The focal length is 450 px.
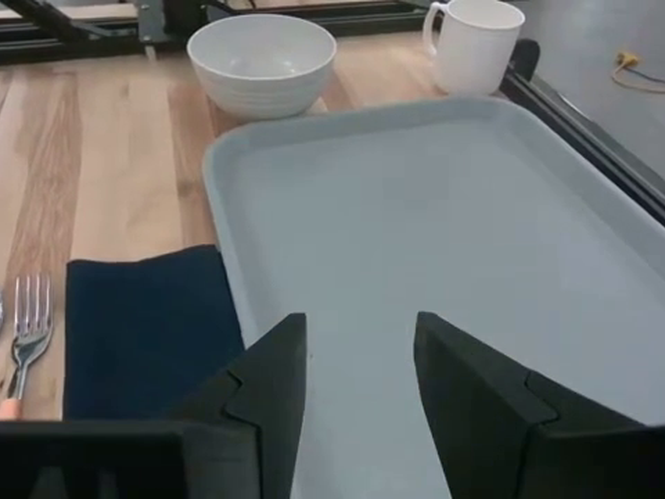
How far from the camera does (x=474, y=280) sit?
0.361 metres

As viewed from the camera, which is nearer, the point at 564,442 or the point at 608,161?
the point at 564,442

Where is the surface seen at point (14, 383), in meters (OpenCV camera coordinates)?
(-0.201, 0.085, 0.277)

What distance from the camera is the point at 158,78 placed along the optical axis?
55.3cm

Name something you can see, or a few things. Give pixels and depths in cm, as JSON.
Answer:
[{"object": "tray", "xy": [467, 237], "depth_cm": 39.2}]

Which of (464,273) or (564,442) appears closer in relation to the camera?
(564,442)

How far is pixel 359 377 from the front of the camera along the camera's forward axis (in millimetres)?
296

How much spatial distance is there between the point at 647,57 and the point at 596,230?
3234mm

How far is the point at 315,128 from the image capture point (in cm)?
47.0

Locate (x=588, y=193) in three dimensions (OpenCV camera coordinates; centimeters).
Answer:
(23.9, -5.3, 42.9)

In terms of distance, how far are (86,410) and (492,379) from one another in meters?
0.262

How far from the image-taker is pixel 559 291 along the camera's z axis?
359 mm

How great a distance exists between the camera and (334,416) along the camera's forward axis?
10.90 inches

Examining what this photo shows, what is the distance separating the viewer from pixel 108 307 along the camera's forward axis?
308 millimetres

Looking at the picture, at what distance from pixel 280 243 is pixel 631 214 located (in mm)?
303

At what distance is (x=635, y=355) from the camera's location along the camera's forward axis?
322 mm

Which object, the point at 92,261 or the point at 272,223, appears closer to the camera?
the point at 92,261

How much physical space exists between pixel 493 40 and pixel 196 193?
364mm
